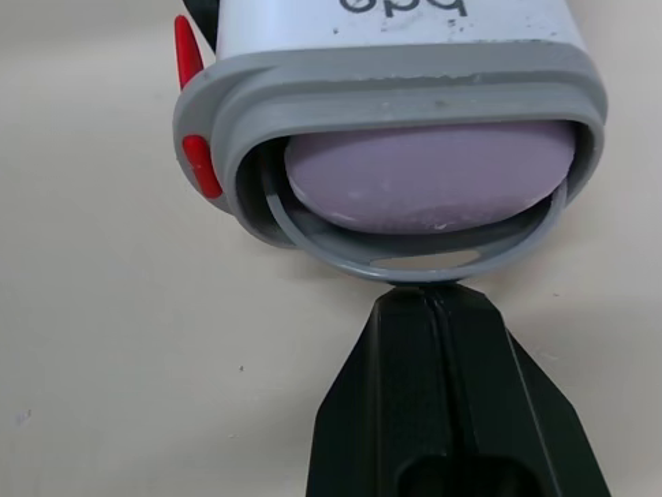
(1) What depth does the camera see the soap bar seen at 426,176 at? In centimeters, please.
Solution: 7.8 centimeters
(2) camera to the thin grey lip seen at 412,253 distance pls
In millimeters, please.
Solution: 86 millimeters
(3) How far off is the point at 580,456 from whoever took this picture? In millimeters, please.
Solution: 59 millimeters
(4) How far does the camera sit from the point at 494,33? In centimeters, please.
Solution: 7.8 centimeters
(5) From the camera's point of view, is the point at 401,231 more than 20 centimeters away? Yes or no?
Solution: No
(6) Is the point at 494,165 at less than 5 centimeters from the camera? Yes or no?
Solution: No
